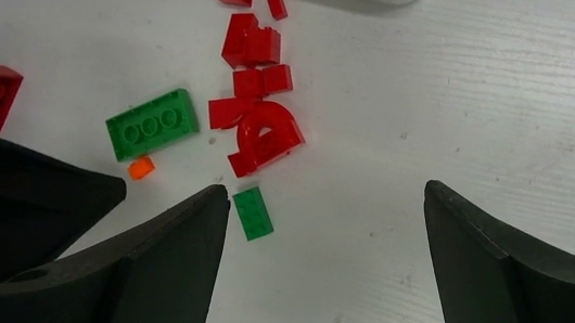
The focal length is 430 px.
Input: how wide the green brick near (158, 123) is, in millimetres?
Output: About 33 millimetres
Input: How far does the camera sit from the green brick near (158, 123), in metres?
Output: About 0.292 metres
